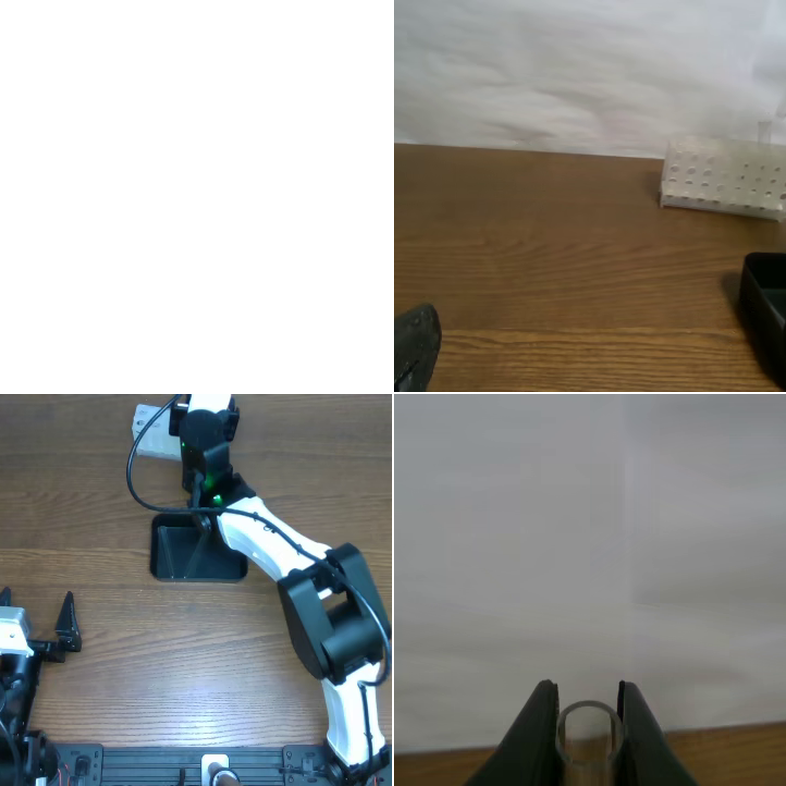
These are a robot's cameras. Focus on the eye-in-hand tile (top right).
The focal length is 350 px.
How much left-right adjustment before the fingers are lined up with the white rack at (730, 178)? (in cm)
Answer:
right by 14.2
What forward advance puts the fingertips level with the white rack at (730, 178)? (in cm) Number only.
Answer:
38.3
